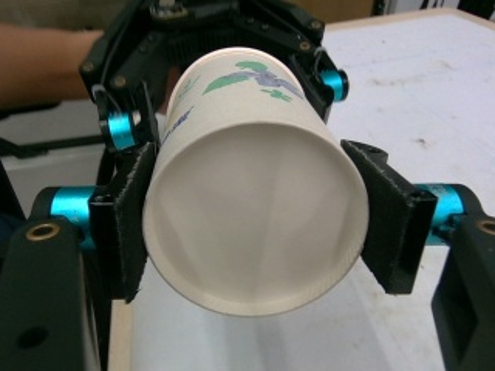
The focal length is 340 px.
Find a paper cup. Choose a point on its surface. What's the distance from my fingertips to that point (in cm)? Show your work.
Where the fingertips would meet: pixel (247, 204), depth ≈ 11.2 cm
Paper cup: pixel (256, 206), depth ≈ 8.1 cm
Forward = object depth - fingertip depth = 8.1 - 11.2 = -3.1 cm
Right of the fingertips ≈ 0.0 cm
Down from the fingertips ≈ -0.1 cm
Total distance = sqrt(forward^2 + right^2 + down^2) = sqrt((-3.1)^2 + 0.0^2 + (-0.1)^2) = 3.1 cm
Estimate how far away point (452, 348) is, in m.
0.069
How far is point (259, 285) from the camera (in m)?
0.088
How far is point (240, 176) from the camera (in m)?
0.078
